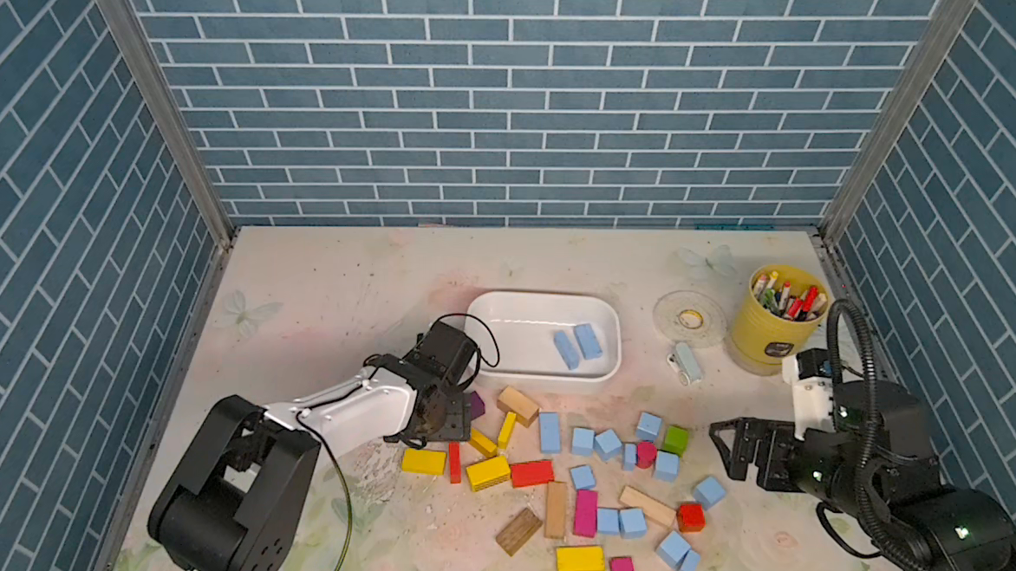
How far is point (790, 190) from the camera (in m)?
1.204
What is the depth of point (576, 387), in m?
1.004
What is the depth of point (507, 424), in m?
0.950
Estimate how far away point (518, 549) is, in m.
0.852
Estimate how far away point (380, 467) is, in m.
0.931
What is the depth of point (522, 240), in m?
1.233
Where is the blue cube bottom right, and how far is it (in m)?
(673, 548), 0.832 m
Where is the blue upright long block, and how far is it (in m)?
(549, 422), 0.966 m
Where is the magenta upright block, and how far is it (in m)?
(585, 503), 0.890 m
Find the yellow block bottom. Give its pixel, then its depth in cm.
(570, 560), 84.2 cm
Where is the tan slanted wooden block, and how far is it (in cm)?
(656, 509), 88.4 cm
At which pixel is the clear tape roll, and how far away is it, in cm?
(690, 318), 111.0 cm
